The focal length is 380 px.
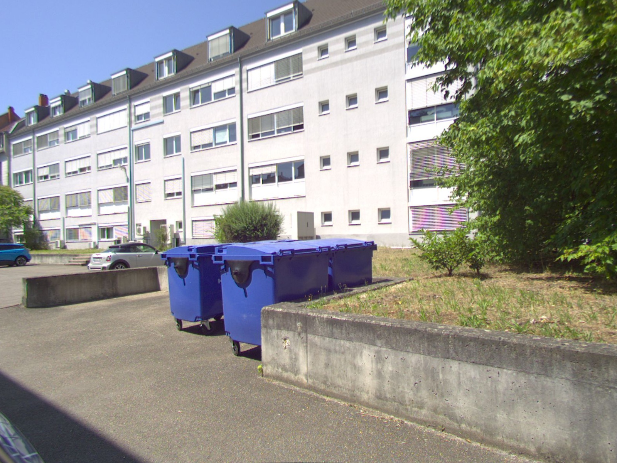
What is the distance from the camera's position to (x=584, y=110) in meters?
4.19

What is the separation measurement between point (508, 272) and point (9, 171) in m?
50.5

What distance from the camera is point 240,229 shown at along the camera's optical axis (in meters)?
18.1

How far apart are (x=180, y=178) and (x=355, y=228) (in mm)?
14247

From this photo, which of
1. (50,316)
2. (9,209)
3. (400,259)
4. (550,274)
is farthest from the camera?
(9,209)

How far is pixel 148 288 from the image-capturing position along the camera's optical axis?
1034 centimetres

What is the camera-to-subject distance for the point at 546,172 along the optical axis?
6.16 m

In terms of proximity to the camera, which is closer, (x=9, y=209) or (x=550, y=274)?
(x=550, y=274)

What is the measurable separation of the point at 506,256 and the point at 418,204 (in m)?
11.0

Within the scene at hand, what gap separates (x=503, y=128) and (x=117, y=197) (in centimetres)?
3276

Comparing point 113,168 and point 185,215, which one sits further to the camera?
point 113,168

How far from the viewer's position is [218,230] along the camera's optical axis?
23.2 m

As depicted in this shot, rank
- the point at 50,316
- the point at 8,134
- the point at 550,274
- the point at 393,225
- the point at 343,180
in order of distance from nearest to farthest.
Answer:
the point at 550,274
the point at 50,316
the point at 393,225
the point at 343,180
the point at 8,134

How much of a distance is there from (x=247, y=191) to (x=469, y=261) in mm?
19840

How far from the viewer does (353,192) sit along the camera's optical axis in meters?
20.7

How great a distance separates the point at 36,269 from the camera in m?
23.0

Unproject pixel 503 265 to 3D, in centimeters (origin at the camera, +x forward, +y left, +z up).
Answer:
(751, -378, -63)

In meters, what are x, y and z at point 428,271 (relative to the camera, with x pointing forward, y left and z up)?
(7.04, -2.19, -0.71)

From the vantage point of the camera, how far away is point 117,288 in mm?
9679

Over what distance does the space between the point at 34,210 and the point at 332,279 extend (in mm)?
43703

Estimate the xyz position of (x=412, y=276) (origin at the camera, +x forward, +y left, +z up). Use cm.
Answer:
(626, -169, -70)

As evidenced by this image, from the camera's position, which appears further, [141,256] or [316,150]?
[316,150]

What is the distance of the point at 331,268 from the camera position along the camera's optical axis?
498cm
